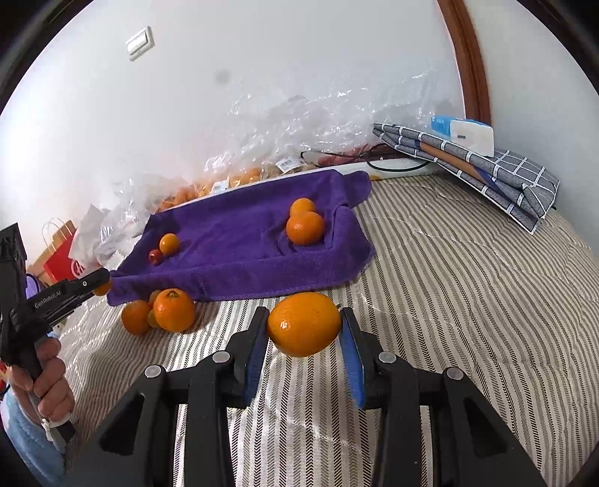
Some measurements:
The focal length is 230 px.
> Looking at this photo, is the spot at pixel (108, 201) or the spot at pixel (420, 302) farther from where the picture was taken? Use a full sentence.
Seen from the camera, of the spot at pixel (108, 201) and the spot at pixel (420, 302) the further one is the spot at pixel (108, 201).
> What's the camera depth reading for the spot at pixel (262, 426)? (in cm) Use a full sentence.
In this image, the depth of the spot at pixel (262, 426) is roughly 11.4 cm.
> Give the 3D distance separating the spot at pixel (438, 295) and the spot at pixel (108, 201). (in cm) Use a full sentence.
The segment joining the spot at pixel (438, 295) and the spot at pixel (108, 201) has a length of 92.3 cm.
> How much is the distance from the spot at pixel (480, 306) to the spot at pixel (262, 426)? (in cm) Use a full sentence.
The Euclidean distance from the spot at pixel (480, 306) to the spot at pixel (262, 426) measures 18.1 cm.
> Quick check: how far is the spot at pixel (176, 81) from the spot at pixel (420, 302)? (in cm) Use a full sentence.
Measured in 3D, the distance from the spot at pixel (176, 81) to the spot at pixel (420, 302) is 66.5 cm.
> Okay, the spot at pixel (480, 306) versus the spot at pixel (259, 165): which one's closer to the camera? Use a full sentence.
Comparing the spot at pixel (480, 306) with the spot at pixel (259, 165), the nearer to the camera is the spot at pixel (480, 306).
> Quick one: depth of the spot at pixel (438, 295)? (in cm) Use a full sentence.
Seen from the camera, the spot at pixel (438, 295) lies at a depth of 16.1 cm.
